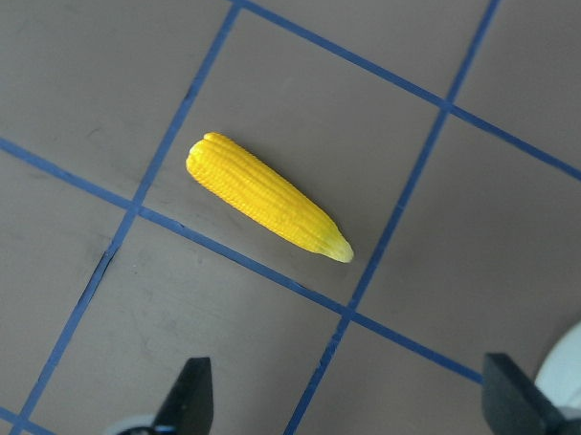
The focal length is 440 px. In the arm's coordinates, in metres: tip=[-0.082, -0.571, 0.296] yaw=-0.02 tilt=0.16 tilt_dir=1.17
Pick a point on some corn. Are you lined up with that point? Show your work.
Corn: pixel (220, 164)
Where the gripper would land: (304, 275)
Error right in the picture ≈ -0.078 m
Error up in the picture ≈ 0.108 m
Picture right, in the arm's axes = (cos(yaw), sin(yaw)) = (cos(-0.02), sin(-0.02)) = (1.000, -0.020)
Picture up, in the arm's axes = (-sin(yaw), cos(yaw)) = (0.020, 1.000)
Move = error right × picture right + error up × picture up = -0.078 × (1.000, -0.020) + 0.108 × (0.020, 1.000) = (-0.076, 0.110) m
Target = tip + move = (-0.082, -0.571) + (-0.076, 0.110) = (-0.158, -0.461) m
Distance to move = √((-0.076)² + 0.110²) = 0.134 m
Lined up (within 0.02 m)? 0.134 ≥ 0.02, so no
